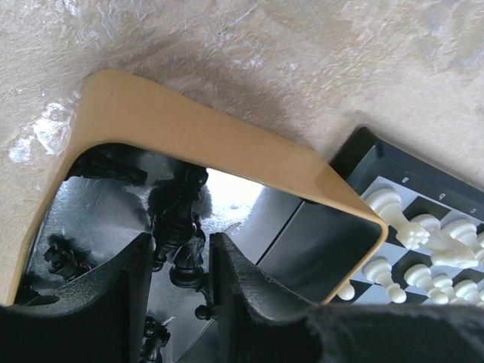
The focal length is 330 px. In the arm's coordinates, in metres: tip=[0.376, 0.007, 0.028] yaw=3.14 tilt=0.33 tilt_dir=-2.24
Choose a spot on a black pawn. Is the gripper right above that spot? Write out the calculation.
Black pawn: pixel (174, 221)
Spot straight below the gripper: (185, 239)
Error right in the picture ≈ -0.005 m
Error up in the picture ≈ 0.011 m
Picture right, in the arm's axes = (cos(yaw), sin(yaw)) = (cos(3.14), sin(3.14)) = (-1.000, 0.002)
Picture up, in the arm's axes = (-sin(yaw), cos(yaw)) = (-0.002, -1.000)
Move = error right × picture right + error up × picture up = -0.005 × (-1.000, 0.002) + 0.011 × (-0.002, -1.000) = (0.005, -0.011) m
Target = tip + move = (0.376, 0.007) + (0.005, -0.011) = (0.381, -0.004) m
Distance to move = √(0.005² + (-0.011)²) = 0.012 m
Lined up (within 0.02 m)? 0.012 < 0.02, so yes
